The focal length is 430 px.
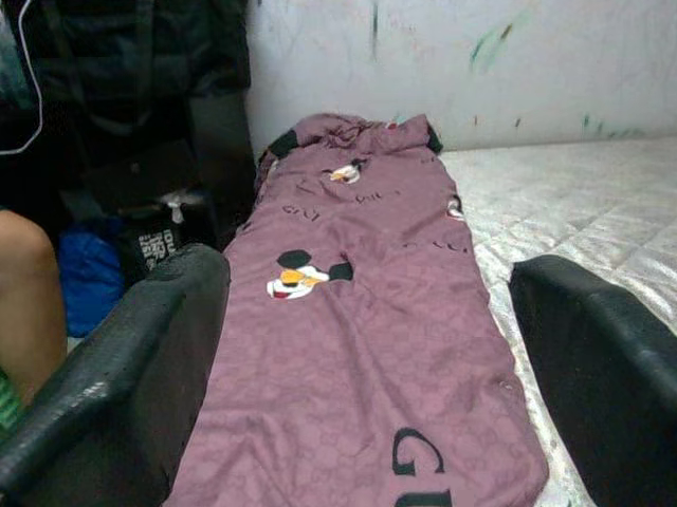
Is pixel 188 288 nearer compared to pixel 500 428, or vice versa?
pixel 188 288

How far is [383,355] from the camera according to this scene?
44.4cm

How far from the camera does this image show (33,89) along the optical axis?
0.894 meters

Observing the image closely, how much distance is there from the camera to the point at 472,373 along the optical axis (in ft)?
1.300

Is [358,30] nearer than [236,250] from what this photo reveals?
No

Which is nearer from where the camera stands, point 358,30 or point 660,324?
point 660,324

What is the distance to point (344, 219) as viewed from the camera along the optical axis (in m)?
0.784

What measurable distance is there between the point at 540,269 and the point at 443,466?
274 mm

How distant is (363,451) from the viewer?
0.341 m

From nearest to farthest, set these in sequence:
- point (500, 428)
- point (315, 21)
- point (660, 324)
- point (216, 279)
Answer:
point (660, 324) → point (216, 279) → point (500, 428) → point (315, 21)

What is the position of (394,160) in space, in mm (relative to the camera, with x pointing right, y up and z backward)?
(138, 223, -1068)

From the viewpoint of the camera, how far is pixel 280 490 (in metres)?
0.317

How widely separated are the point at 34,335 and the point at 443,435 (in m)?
0.770

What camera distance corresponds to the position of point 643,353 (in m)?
0.061

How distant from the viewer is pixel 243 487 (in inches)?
12.58

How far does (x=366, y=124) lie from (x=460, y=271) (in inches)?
30.39

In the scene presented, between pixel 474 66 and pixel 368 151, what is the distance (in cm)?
38.6

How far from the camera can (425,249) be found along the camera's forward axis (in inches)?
25.17

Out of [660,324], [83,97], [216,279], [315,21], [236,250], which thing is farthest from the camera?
[315,21]

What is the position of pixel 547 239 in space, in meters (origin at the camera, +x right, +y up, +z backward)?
(0.342, 0.017, -0.699)

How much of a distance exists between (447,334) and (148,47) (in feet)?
2.639

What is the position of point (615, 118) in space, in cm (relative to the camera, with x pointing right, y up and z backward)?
(77.6, 36.8, -119.8)

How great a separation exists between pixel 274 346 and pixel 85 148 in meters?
0.845
